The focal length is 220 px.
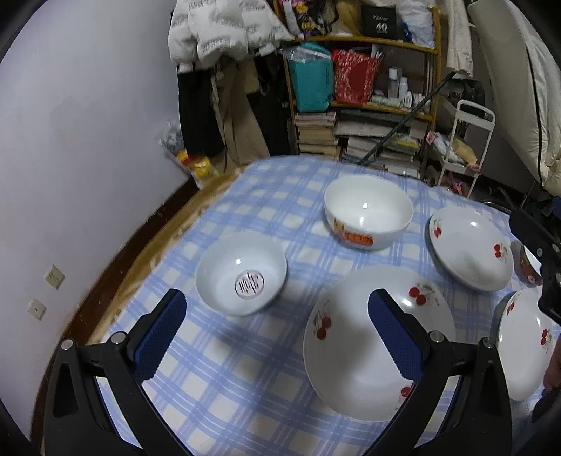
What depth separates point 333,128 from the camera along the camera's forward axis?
944 millimetres

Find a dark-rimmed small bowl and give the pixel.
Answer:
(527, 266)

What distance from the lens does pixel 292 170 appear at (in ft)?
1.542

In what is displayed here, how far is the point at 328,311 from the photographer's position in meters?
0.231

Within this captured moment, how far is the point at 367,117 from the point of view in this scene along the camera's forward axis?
876 mm

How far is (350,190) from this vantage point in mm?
334

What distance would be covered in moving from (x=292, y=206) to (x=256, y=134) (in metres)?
0.742

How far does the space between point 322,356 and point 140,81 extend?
119.7 cm

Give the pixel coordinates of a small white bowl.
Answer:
(241, 273)

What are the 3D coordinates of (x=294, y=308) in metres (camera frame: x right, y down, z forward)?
(0.020, 0.099, 0.250)

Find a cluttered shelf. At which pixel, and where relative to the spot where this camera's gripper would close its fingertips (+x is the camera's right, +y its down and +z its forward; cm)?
[365, 94], offset (38.1, -61.2, 62.5)

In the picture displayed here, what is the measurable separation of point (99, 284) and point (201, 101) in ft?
3.291

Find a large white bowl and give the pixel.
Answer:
(368, 210)

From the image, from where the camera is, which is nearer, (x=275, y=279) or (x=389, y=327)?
(x=389, y=327)

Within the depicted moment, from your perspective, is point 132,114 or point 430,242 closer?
point 430,242

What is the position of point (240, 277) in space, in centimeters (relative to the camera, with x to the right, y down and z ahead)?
(-5.1, 6.8, 28.9)

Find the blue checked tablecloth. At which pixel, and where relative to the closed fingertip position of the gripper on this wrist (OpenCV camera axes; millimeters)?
(224, 379), offset (-61, 139, 68)

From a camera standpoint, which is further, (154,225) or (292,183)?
(154,225)

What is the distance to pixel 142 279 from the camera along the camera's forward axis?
1.084ft

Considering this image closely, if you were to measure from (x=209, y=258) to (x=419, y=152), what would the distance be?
110.0 centimetres

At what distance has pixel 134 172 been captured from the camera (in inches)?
34.10

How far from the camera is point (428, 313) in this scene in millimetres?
206

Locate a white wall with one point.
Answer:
[87, 140]
